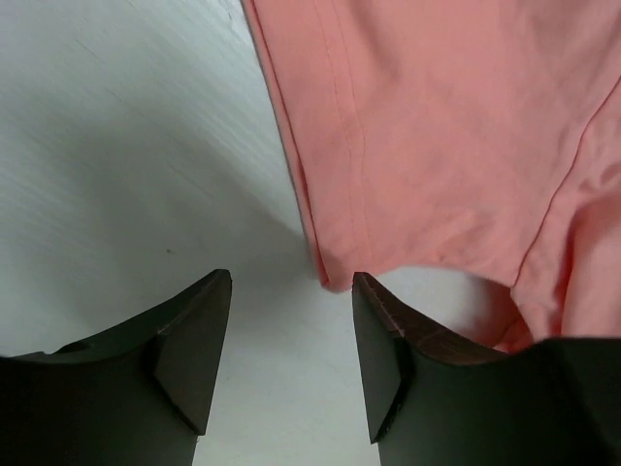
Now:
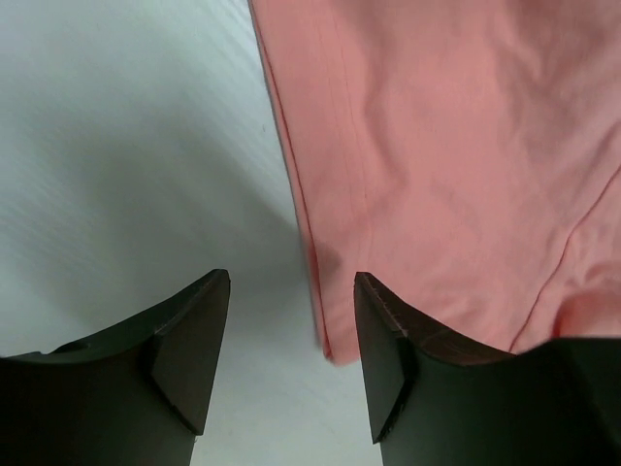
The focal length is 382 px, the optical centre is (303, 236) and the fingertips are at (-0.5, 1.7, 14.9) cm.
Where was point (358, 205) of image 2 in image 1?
[346, 107]
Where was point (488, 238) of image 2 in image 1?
[493, 139]
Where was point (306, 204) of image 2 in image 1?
[287, 112]
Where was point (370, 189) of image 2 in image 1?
[357, 86]
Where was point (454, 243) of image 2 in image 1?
[455, 149]
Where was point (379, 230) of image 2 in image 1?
[370, 136]
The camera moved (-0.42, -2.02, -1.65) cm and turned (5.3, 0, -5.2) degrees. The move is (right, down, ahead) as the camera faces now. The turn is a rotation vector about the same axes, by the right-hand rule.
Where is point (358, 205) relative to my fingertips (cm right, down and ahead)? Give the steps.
In image 1: (346, 107)
Lens distortion: small
With the camera's turn undone = (346, 107) rotated by (-5.3, 0, 5.2) degrees = (355, 149)
Disparity in y = 149 - 205 = -56 px
Pixels from centre = 149 - 236 = -87 px
Depth = (focal length · move down - pixels from centre · move ahead) / disparity = (382 · (-2.02) - (-87) · (-1.65)) / (-56) = (-771.64 - 143.55) / (-56) = -915.19 / (-56) = 16.3 cm
Right of the camera = (x - centre x) · depth / focal length = (358 - 303) · 16.3 / 382 = 2.3 cm
Down from the camera = (y - centre y) · depth / focal length = (205 - 236) · 16.3 / 382 = -1.3 cm
Offset = (right, down, depth) - fingertips = (2.3, -1.3, 16.3) - (-0.5, 1.7, 14.9) = (2.8, -3.0, 1.4) cm
If I closed now, would that point be between the fingertips? no
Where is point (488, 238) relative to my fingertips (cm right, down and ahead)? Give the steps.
In image 1: (493, 139)
Lens distortion: small
With the camera's turn undone = (493, 139) rotated by (-5.3, 0, 5.2) degrees = (496, 193)
Disparity in y = 193 - 238 = -45 px
Pixels from centre = 193 - 236 = -43 px
Depth = (focal length · move down - pixels from centre · move ahead) / disparity = (382 · (-2.02) - (-43) · (-1.65)) / (-45) = (-771.64 - 70.95) / (-45) = -842.59 / (-45) = 18.7 cm
Right of the camera = (x - centre x) · depth / focal length = (488 - 303) · 18.7 / 382 = 9.1 cm
Down from the camera = (y - centre y) · depth / focal length = (238 - 236) · 18.7 / 382 = 0.1 cm
Offset = (right, down, depth) - fingertips = (9.1, 0.1, 18.7) - (-0.5, 1.7, 14.9) = (9.6, -1.6, 3.8) cm
If I closed now, would that point be between the fingertips? no
